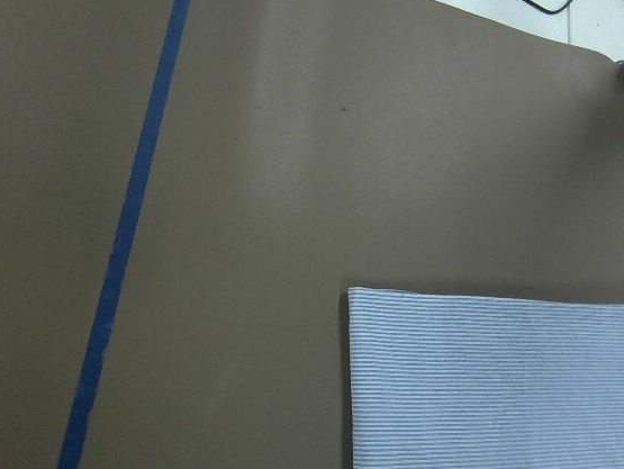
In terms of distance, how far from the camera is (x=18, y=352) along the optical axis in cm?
26.8

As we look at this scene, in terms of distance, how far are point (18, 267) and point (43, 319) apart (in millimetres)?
31

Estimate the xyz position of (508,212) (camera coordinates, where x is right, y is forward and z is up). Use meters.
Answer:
(0.144, 0.380, 0.016)

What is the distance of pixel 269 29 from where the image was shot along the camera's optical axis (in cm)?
36.0

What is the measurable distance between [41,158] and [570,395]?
366 mm

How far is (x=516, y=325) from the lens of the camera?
1.169 ft

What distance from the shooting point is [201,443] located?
282 millimetres

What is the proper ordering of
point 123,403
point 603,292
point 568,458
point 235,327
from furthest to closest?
point 603,292
point 568,458
point 235,327
point 123,403

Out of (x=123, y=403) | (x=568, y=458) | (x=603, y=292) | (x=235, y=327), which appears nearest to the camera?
(x=123, y=403)

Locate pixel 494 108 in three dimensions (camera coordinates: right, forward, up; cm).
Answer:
(14.0, 40.1, 9.7)

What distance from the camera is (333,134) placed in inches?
13.95

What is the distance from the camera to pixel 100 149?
1.006 feet

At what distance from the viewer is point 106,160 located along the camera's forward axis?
0.306 m

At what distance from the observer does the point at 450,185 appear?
0.371 meters

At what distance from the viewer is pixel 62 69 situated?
0.312 metres

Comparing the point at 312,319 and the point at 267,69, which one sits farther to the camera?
the point at 267,69

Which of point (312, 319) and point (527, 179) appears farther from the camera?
point (527, 179)

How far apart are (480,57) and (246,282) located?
0.849ft

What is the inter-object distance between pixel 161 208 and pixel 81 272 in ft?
0.184

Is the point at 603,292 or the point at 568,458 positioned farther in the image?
the point at 603,292

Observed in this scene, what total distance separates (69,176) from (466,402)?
0.276 meters

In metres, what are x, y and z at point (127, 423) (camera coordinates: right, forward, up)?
(-0.096, 0.274, -0.099)

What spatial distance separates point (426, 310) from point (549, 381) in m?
0.100
